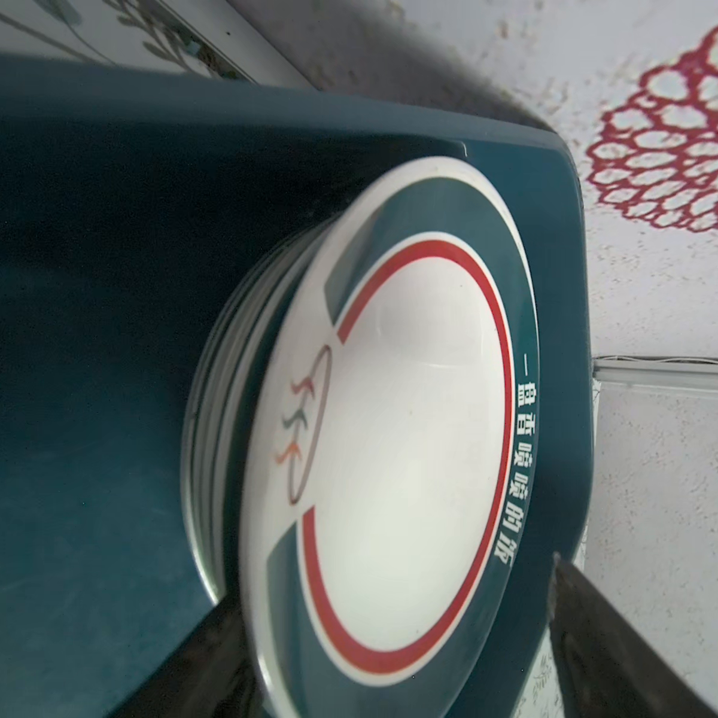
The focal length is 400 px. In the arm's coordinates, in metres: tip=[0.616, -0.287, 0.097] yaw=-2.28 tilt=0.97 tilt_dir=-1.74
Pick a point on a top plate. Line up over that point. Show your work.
Top plate: pixel (412, 435)
Spot straight below the gripper: (322, 546)
Error right in the image ≈ 0.045 m
Error up in the image ≈ 0.021 m
Image right, in the arm's axes = (cos(yaw), sin(yaw)) = (cos(-2.28), sin(-2.28)) = (-0.651, -0.759)
Image up, in the arm's axes = (-sin(yaw), cos(yaw)) = (0.759, -0.651)
Move = error right × image right + error up × image up = 0.045 × (-0.651, -0.759) + 0.021 × (0.759, -0.651) = (-0.013, -0.048) m
Target = tip + move = (0.616, -0.287) + (-0.013, -0.048) = (0.603, -0.335) m
Length of the move = √((-0.013)² + (-0.048)²) = 0.050 m
Already lined up (within 0.02 m)? 0.050 ≥ 0.02, so no
